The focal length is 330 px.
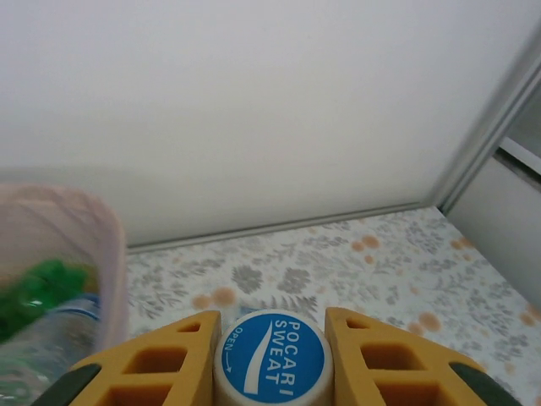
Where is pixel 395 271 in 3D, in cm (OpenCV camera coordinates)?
(27.1, 14.5, 70.0)

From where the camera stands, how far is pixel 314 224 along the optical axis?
2.512 ft

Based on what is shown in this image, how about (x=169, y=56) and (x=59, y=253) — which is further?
(x=169, y=56)

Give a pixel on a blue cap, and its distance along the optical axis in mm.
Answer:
(274, 363), 72 mm

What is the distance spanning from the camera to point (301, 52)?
20.89 inches

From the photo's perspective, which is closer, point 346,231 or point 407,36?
point 407,36

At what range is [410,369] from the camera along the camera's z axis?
0.066 m

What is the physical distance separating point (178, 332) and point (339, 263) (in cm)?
64.5

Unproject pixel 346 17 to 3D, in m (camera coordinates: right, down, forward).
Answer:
(0.124, -0.292, 0.518)

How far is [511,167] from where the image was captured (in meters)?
0.812

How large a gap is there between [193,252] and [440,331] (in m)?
0.488

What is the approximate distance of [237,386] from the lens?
68mm

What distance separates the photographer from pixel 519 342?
621 millimetres

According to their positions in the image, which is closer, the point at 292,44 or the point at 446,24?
the point at 292,44

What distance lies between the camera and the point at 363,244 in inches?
29.30

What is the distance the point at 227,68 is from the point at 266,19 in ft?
0.293

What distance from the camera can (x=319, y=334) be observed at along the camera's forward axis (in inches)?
3.16

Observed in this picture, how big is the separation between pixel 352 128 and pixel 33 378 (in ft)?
2.056
